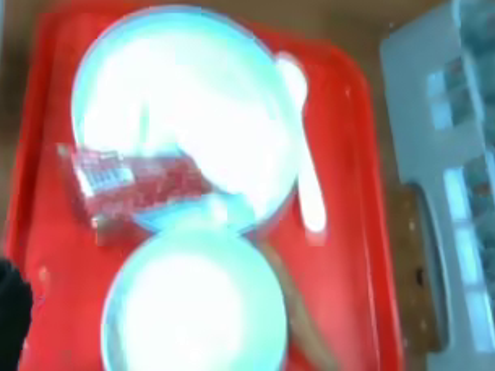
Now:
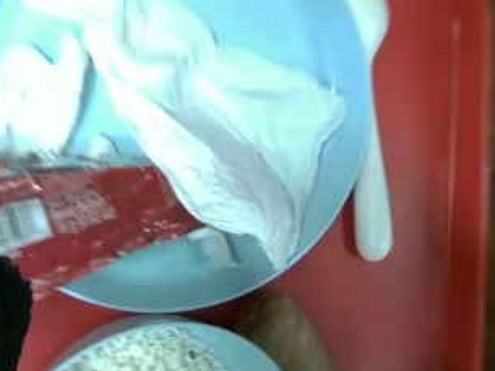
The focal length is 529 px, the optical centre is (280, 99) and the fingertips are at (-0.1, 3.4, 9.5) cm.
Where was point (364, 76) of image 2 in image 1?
[297, 117]
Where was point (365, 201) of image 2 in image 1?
[306, 195]
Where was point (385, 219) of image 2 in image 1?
[320, 206]
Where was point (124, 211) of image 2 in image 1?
[172, 176]
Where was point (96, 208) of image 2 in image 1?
[158, 173]
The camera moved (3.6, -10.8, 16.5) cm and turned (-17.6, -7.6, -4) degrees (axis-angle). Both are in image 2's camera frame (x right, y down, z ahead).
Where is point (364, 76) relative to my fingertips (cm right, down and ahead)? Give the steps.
Match in image 1: (297, 117)
Lens distortion: small
With the camera's turn undone = (297, 117) rotated by (17.6, 7.6, 4) degrees = (375, -46)
Parallax in y = -46 - 76 = -122 px
Pixels from centre = -46 - 99 = -145 px
Depth = (focal length * move down - pixels from centre * move ahead) / parallax = (529 * (-10.8) - (-145) * 16.5) / (-122) = (-5713.2 - (-2392.5)) / (-122) = -3320.7 / (-122) = 27.2 cm
Right of the camera = (x - centre x) * depth / focal length = (364 - 280) * 27.2 / 529 = 4.3 cm
Down from the camera = (y - centre y) * depth / focal length = (76 - 99) * 27.2 / 529 = -1.2 cm
From the fingertips = (right, down, depth) - fingertips = (4.3, -1.2, 27.2) - (-0.1, 3.4, 9.5) = (4.4, -4.6, 17.7) cm
Between the fingers? no
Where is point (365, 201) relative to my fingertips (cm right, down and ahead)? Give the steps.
Match in image 1: (306, 195)
Lens distortion: small
With the camera's turn undone = (306, 195) rotated by (17.6, 7.6, 4) degrees = (376, 35)
Parallax in y = 35 - 201 = -166 px
Pixels from centre = 35 - 99 = -64 px
Depth = (focal length * move down - pixels from centre * move ahead) / parallax = (529 * (-10.8) - (-64) * 16.5) / (-166) = (-5713.2 - (-1056)) / (-166) = -4657.2 / (-166) = 28.1 cm
Right of the camera = (x - centre x) * depth / focal length = (365 - 280) * 28.1 / 529 = 4.5 cm
Down from the camera = (y - centre y) * depth / focal length = (201 - 99) * 28.1 / 529 = 5.4 cm
From the fingertips = (right, down, depth) - fingertips = (4.5, 5.4, 28.1) - (-0.1, 3.4, 9.5) = (4.6, 2.0, 18.6) cm
Between the fingers? no
